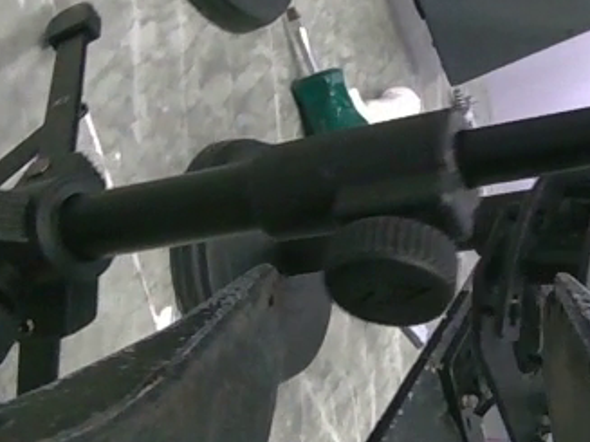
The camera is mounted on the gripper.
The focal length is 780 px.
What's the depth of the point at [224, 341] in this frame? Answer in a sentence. From the viewpoint of this photo, the point at [224, 341] is 11.2 centimeters away.
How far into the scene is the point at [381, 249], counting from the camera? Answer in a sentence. The distance between the lens and the point at [381, 249] is 12.0 centimeters.
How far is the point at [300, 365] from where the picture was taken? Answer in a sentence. The camera sees the point at [300, 365] at a depth of 36.2 centimeters.
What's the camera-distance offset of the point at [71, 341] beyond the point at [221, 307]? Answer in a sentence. Behind the point at [221, 307], at a greater camera distance, sits the point at [71, 341], by 14.4 centimeters.
